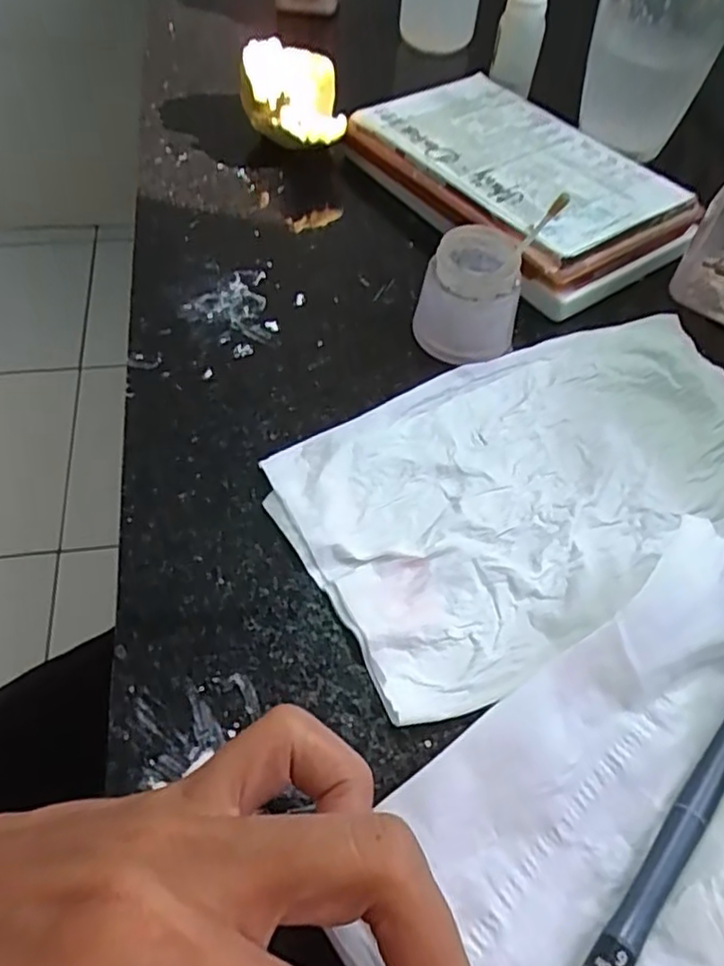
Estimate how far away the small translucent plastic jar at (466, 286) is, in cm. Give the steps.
Endpoints: (467, 224), (467, 364)
Actual size ≈ 5.4 cm
Size in pixels = 364 - 224 = 140 px
Focal length ≈ 680 px
Distance from the camera = focal length × actual size / size in pixels = 680 × 5.4 / 140 = 26.2 cm
